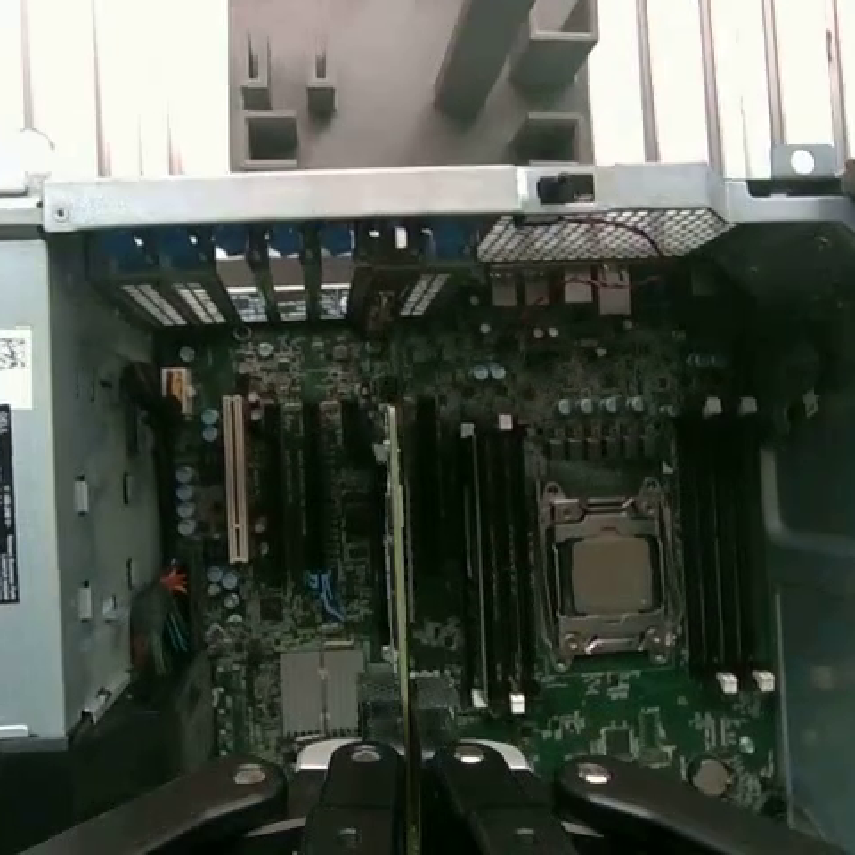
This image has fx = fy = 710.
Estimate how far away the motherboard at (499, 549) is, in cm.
38.6
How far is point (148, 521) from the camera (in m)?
0.350
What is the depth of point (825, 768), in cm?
35.4
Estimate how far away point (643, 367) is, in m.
0.392
